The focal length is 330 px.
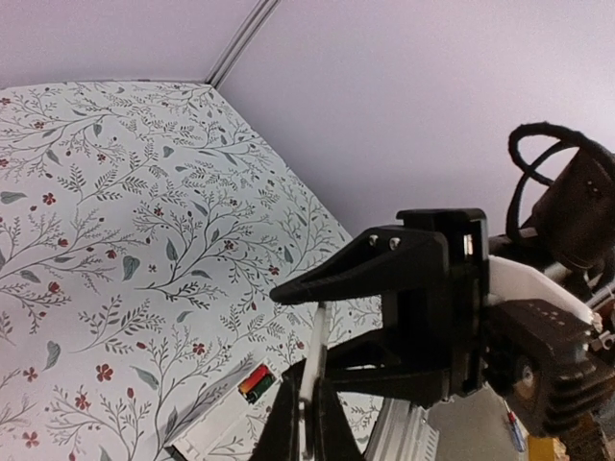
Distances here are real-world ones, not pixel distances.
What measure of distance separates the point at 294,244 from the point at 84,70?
0.481 metres

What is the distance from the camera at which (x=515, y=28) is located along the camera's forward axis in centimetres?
47.2

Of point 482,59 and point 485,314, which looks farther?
point 482,59

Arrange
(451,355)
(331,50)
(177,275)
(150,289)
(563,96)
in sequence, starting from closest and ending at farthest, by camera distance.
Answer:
(451,355), (150,289), (177,275), (563,96), (331,50)

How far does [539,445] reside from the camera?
80.2 cm

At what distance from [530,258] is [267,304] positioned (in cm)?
32.3

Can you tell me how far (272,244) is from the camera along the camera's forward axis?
1.650 ft

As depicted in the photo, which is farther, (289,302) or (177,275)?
(177,275)

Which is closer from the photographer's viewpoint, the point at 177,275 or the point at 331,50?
the point at 177,275

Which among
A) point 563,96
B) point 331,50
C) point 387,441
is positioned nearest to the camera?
point 387,441

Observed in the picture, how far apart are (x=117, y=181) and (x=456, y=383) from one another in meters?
0.417

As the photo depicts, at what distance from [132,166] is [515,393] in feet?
1.526

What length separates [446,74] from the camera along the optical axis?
0.565 m

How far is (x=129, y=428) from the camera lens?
0.702 ft

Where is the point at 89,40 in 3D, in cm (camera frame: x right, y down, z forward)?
(-34.9, -30.1, 39.3)

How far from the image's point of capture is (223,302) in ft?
1.225

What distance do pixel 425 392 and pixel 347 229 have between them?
62.6 centimetres

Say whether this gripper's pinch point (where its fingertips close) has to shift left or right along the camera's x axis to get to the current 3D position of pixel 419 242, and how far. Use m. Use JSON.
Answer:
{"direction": "right", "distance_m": 0.049}

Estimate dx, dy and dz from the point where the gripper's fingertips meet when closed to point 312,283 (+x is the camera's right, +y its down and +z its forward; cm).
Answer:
(0.3, -2.7, 4.6)

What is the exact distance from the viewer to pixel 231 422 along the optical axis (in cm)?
25.9

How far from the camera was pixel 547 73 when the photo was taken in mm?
475

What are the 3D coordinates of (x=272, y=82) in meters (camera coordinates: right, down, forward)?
(-0.077, -0.340, 0.719)

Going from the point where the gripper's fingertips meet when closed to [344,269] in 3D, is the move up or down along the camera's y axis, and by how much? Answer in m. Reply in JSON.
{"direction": "up", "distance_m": 0.030}

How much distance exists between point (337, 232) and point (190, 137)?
1.110 ft

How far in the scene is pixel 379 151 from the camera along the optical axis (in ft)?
2.212

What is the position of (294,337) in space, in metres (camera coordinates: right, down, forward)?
(-0.014, 0.145, 0.411)

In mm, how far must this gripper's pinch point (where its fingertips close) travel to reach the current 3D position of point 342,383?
51
